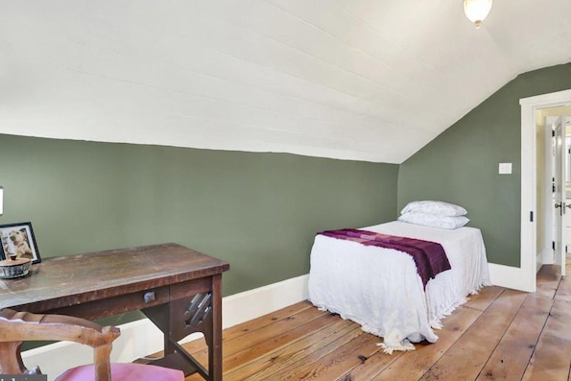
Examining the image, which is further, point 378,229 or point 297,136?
point 378,229

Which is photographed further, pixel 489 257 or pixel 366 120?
pixel 489 257

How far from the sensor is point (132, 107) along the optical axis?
5.69 ft

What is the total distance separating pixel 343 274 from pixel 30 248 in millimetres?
2099

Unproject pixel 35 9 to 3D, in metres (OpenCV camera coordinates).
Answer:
(-0.90, -0.66, 1.14)

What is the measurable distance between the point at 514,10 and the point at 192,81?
85.3 inches

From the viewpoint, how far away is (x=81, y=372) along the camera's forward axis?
44.2 inches

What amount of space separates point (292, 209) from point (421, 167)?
2.07 m

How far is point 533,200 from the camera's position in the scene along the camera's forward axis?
319 centimetres

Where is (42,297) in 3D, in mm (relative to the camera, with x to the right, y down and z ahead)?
(-836, 367, 1086)

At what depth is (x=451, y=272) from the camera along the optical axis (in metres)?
2.75

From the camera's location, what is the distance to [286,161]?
2852mm

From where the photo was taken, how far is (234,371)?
6.20ft

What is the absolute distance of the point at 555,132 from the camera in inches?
153

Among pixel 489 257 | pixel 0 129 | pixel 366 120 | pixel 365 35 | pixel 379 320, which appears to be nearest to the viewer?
pixel 0 129

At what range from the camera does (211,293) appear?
152 centimetres

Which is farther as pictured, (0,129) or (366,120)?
(366,120)

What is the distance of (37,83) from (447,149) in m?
3.88

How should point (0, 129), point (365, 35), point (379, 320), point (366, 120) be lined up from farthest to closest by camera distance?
point (366, 120) > point (379, 320) > point (365, 35) > point (0, 129)

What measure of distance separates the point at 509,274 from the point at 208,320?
332 cm

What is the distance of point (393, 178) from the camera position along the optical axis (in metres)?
4.14

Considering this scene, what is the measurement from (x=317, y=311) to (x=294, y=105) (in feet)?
5.78

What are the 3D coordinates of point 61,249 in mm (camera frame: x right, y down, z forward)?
(-1249, 327, 1763)
